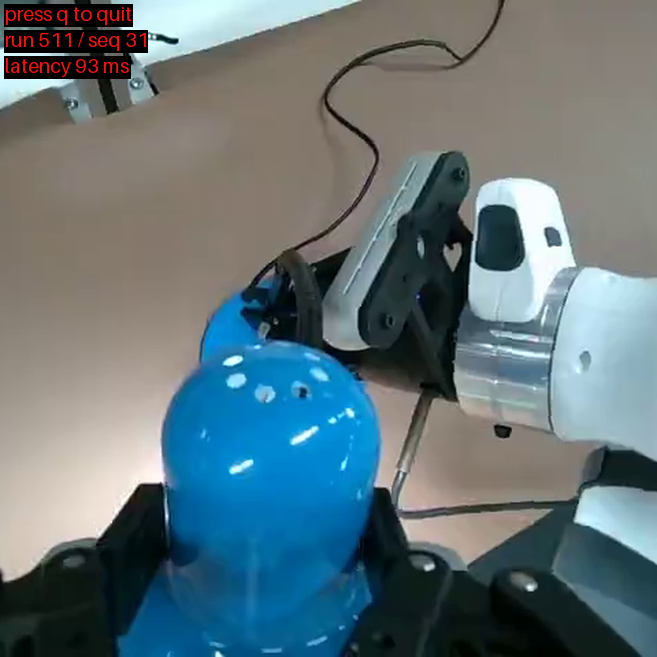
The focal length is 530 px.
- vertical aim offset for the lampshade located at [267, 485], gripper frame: up 0.023 m
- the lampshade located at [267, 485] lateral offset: right 0.003 m
